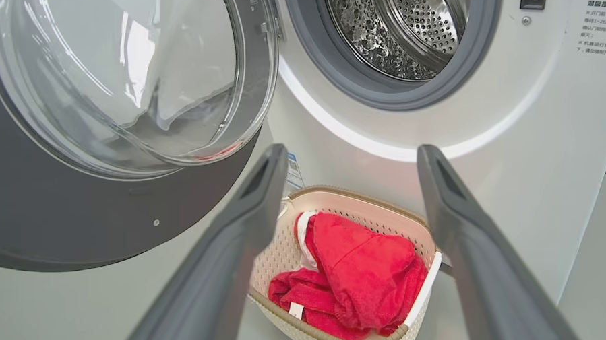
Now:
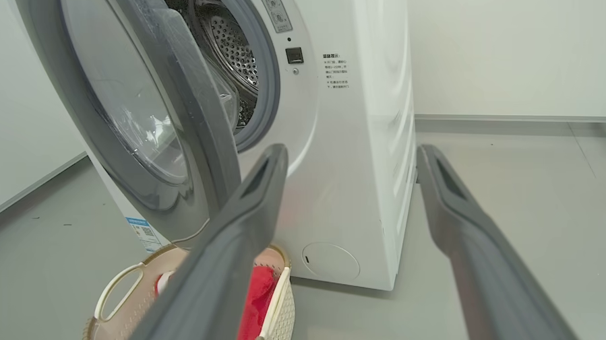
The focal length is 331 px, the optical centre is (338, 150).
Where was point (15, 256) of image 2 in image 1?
hidden
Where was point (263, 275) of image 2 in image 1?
[406, 249]
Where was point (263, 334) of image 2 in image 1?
[408, 322]
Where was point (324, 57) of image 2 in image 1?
[589, 5]
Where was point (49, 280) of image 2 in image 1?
hidden
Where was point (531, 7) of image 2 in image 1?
out of view
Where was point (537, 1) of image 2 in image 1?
out of view
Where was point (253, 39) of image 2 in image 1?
out of view
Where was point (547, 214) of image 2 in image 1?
out of view
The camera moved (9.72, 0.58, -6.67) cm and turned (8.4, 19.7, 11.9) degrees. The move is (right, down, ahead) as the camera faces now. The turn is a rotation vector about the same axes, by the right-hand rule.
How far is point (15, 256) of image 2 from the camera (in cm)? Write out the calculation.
Match in image 1: hidden, so can't triangulate
Estimated depth ≈ 89.1 cm
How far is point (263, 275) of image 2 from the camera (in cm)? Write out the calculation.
Match in image 1: (406, 249)
Lens distortion: small
Without the rotation = (406, 249) rotated by (-8.4, -19.7, -11.9) degrees = (317, 297)
Parallax in x = 317 - 263 = 54 px
Pixels from centre = 317 - 338 = -21 px
Depth = (focal length * move right - pixels from centre * move ahead) / parallax = (331 * 9.72 - (-21) * (-6.67)) / 54 = (3217.32 - 140.07) / 54 = 3077.25 / 54 = 57.0 cm
